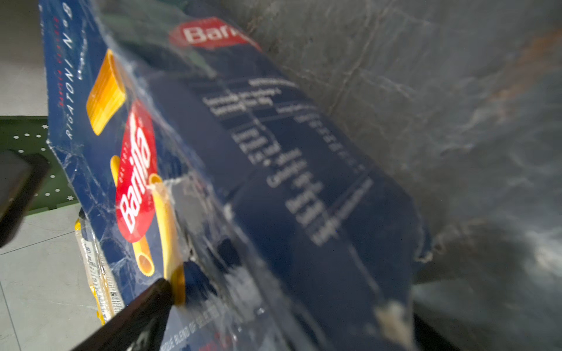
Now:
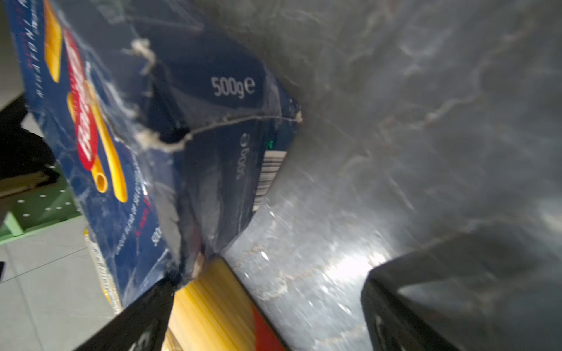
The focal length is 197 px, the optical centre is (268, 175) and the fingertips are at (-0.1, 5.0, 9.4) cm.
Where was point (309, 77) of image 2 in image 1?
[383, 150]
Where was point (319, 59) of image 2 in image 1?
[399, 136]
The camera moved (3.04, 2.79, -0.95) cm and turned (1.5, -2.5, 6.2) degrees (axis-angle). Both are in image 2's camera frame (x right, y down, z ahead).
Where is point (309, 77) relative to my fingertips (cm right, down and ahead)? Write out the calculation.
Same point in image 1: (383, 150)
Lens distortion: small
With the camera's turn undone = (383, 150) rotated by (-1.5, 2.5, -6.2) degrees = (391, 142)
Parallax in x = 391 - 309 = 82 px
Pixels from centre = 391 - 268 = 123 px
Depth = (focal length × move right - pixels from centre × move ahead) / parallax = (197 × 3.04 - 123 × (-0.95)) / 82 = (598.88 - (-116.85)) / 82 = 715.73 / 82 = 8.7 cm
Right of the camera ≈ 1.8 cm
Down from the camera ≈ -4.1 cm
Offset = (right, down, depth) - fingertips = (1.8, -4.1, 8.7) - (-0.1, 5.0, 9.4) = (1.9, -9.1, -0.7) cm
Between the fingers? no
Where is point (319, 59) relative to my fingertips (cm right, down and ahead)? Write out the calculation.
Same point in image 1: (399, 136)
Lens distortion: small
With the camera's turn undone = (399, 136) rotated by (-1.5, 2.5, -6.2) degrees = (406, 126)
Parallax in x = 406 - 319 = 87 px
Pixels from centre = 406 - 268 = 138 px
Depth = (focal length × move right - pixels from centre × move ahead) / parallax = (197 × 3.04 - 138 × (-0.95)) / 87 = (598.88 - (-131.1)) / 87 = 729.98 / 87 = 8.4 cm
Right of the camera ≈ 2.2 cm
Down from the camera ≈ -4.6 cm
Offset = (right, down, depth) - fingertips = (2.2, -4.6, 8.4) - (-0.1, 5.0, 9.4) = (2.3, -9.6, -1.0) cm
Between the fingers? no
